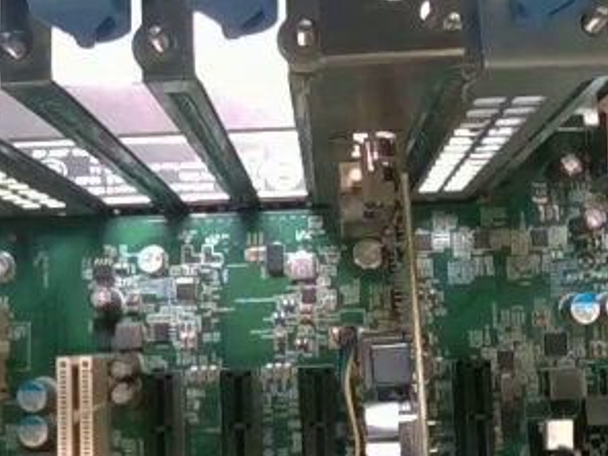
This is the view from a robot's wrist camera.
From the camera, how far is pixel column 485, row 448? No need to be exact.
Answer: about 0.21 m
Identify whichever of pixel column 70, row 40 and pixel column 196, row 200 lies farther from the camera.
Answer: pixel column 196, row 200
Report the depth value at pixel column 202, row 222. No need to be exact.
Answer: about 0.22 m
Let me know the depth of pixel column 477, row 120. No need to be exact.
Answer: about 0.14 m
Please report the distance between the lens and pixel column 522, row 58. No need to be exact.
Answer: about 0.11 m
Calculate the distance from pixel column 450, row 11 to pixel column 477, row 120. No need to be exact.
Answer: about 0.03 m
